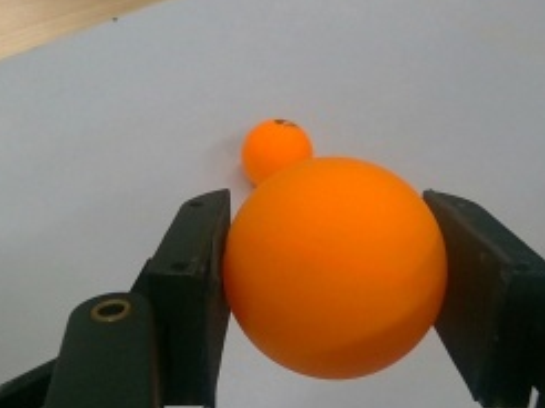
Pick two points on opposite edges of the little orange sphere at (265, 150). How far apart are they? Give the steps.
True span ≈ 3.7 cm
Opposite edges: (241, 163), (302, 131)
Span in the image = √((302 − 241)² + (163 − 131)²) = 69 px
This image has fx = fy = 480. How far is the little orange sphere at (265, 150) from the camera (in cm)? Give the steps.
Distance = focal length × true span / span in the image = 480 × 3.7 / 69 = 25.7 cm
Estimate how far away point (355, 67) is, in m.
0.35
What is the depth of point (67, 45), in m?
0.31
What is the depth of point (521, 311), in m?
0.07
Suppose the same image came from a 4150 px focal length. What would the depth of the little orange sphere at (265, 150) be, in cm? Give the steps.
Distance = focal length × true span / span in the image = 4150 × 3.7 / 69 = 222.5 cm
